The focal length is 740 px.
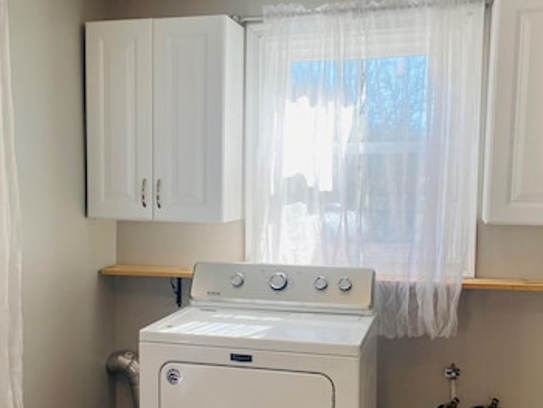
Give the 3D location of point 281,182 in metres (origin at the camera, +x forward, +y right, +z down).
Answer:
(3.05, 0.04, -0.09)

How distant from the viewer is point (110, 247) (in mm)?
3328

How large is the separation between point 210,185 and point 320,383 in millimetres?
979

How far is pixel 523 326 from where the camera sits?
3034mm

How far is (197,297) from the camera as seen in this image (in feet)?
9.61

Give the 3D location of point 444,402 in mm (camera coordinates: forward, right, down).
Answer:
(3100, 710, 821)

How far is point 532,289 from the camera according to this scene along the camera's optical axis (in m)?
2.86

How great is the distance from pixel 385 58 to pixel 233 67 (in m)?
0.59

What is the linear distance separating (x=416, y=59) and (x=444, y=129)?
0.29 meters

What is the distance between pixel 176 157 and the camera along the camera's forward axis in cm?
296

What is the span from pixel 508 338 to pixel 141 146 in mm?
1660

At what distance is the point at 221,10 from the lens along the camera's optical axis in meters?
3.22

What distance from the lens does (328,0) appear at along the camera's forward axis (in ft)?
10.3

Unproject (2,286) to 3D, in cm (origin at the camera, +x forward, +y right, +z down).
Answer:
(230, -86, 26)

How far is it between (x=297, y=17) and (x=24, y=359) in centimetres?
170

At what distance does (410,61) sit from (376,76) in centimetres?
14

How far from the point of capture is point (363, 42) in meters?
2.97

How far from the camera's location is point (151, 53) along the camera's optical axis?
2966mm
